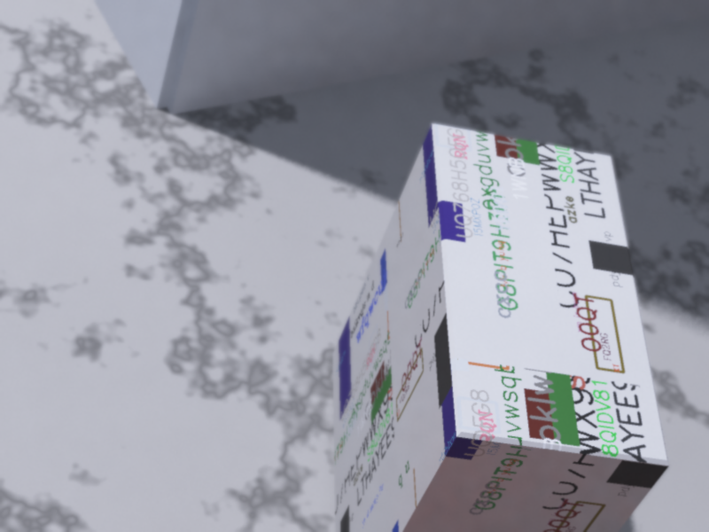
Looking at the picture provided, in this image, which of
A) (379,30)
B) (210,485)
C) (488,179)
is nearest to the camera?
(488,179)

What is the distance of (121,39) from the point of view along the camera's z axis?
1.617ft

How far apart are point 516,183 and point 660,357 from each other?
136 mm

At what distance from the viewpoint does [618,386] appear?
0.324 metres

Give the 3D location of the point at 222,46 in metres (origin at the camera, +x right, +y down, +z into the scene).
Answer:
(-0.042, -0.069, 0.467)

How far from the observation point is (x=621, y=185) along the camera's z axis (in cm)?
51.8

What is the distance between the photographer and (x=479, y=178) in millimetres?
355

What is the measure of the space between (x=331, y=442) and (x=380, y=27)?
0.155 meters

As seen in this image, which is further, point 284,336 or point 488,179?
point 284,336

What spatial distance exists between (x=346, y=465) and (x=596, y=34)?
24.2 centimetres

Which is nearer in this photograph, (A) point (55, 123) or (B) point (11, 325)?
(B) point (11, 325)

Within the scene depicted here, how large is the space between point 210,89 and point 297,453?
0.133 m

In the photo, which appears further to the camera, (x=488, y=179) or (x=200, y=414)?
(x=200, y=414)

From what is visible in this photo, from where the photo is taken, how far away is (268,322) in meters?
0.437

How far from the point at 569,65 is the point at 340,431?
206 millimetres

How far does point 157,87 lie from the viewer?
47.7 cm

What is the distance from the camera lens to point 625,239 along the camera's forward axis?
355 millimetres

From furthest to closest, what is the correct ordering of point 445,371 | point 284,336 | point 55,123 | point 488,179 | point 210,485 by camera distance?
1. point 55,123
2. point 284,336
3. point 210,485
4. point 488,179
5. point 445,371

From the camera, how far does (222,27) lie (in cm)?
46.0

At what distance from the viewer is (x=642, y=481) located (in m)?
0.319

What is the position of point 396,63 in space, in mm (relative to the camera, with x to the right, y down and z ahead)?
(15, -71, 519)

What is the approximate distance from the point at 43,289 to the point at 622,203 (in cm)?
20.3

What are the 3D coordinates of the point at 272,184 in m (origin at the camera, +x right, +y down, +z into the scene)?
(-0.026, -0.026, 0.473)
